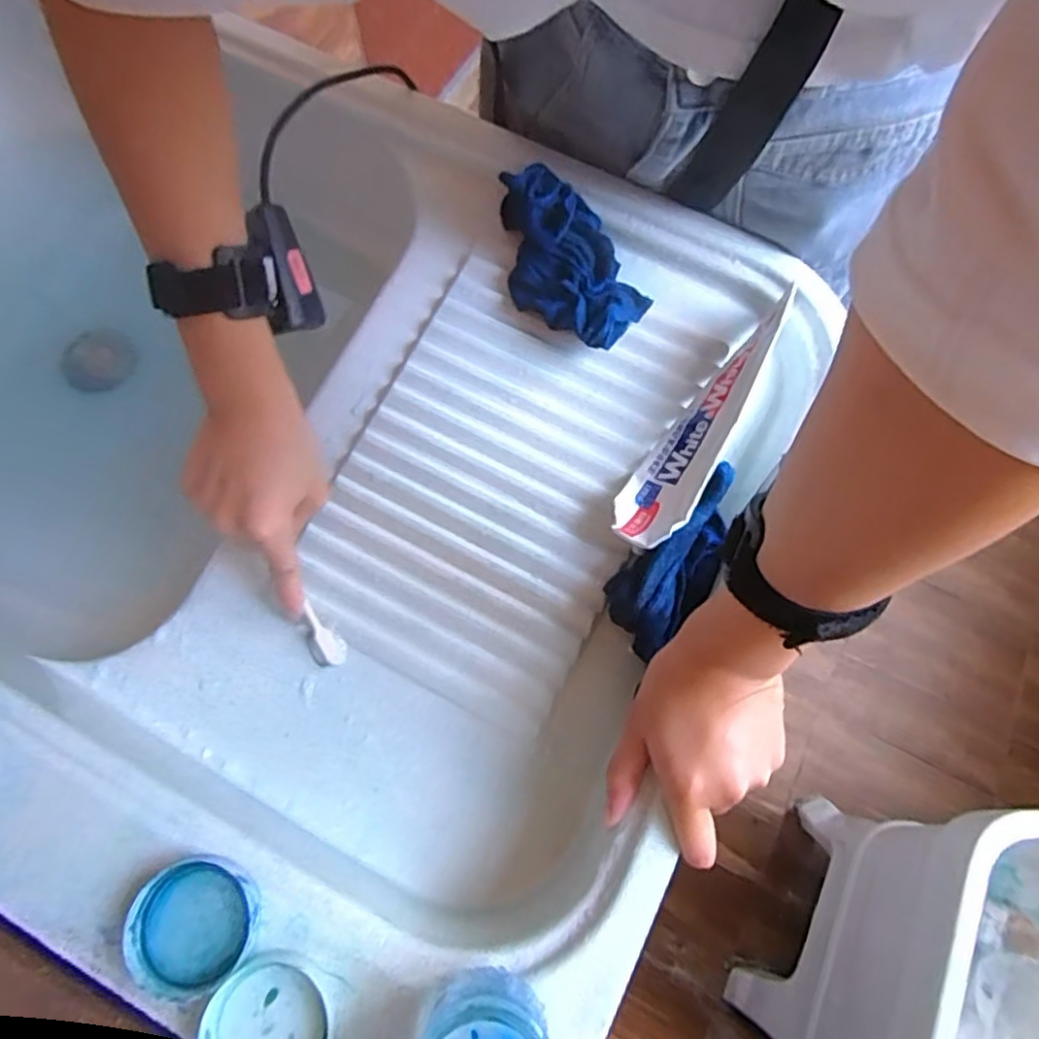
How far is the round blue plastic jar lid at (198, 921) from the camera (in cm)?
30.4
